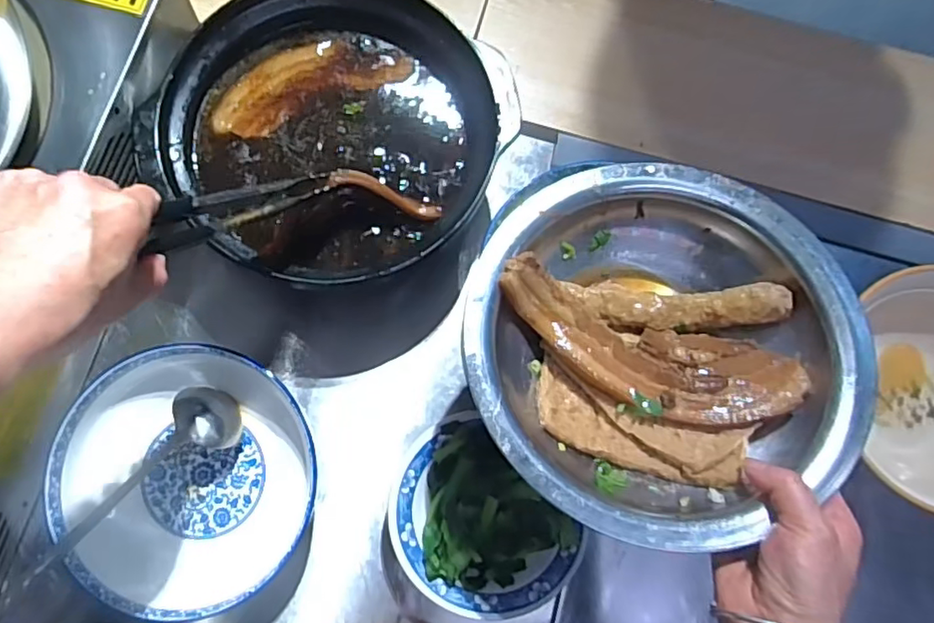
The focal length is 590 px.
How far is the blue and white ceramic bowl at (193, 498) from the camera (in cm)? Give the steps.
Edges: (179, 343), (178, 620)
Actual span ≈ 24.6 cm
Span in the image = √((179 − 178)² + (620 − 343)²) = 277 px
Depth = focal length × actual span / span in the image = 590 × 24.6 / 277 = 52.4 cm
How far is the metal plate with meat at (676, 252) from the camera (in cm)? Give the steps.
Edges: (462, 356), (875, 356)
Actual span ≈ 29.5 cm
Span in the image = 875 − 462 = 413 px
Depth = focal length × actual span / span in the image = 590 × 29.5 / 413 = 42.1 cm
